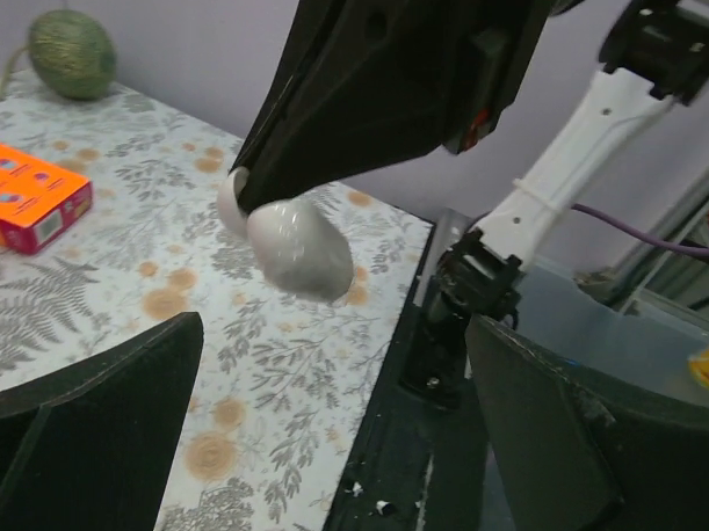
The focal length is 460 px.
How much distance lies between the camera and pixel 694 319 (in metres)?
0.772

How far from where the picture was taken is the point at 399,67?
0.486 ft

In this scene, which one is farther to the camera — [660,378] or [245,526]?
[660,378]

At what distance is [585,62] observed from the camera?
0.607 m

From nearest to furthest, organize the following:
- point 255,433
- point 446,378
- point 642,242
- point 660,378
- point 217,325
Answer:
point 255,433
point 217,325
point 446,378
point 660,378
point 642,242

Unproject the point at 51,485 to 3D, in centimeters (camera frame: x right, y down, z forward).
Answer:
(-5.0, 3.6, 7.2)

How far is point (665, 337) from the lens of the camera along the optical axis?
71.4cm

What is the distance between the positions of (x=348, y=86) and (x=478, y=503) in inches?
16.01

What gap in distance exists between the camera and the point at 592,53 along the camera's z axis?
1.967 ft

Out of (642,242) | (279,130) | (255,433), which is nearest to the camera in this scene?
(279,130)

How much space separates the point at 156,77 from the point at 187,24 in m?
0.120

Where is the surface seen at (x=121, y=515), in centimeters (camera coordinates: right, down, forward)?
(-5.0, 5.4, 9.5)

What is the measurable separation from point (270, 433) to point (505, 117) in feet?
1.788

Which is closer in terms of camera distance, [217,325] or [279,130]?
[279,130]

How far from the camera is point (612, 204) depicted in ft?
2.291

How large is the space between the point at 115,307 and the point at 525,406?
1.456 ft

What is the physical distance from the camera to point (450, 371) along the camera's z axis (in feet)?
1.695

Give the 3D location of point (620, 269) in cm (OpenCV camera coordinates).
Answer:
(41.8, 0.6, 72.5)

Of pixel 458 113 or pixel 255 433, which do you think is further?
pixel 255 433

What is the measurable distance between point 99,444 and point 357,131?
0.406 ft

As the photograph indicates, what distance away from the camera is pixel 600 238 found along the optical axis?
2.408 feet

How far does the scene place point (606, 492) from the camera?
7.5cm

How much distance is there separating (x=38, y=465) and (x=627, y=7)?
1.625 ft
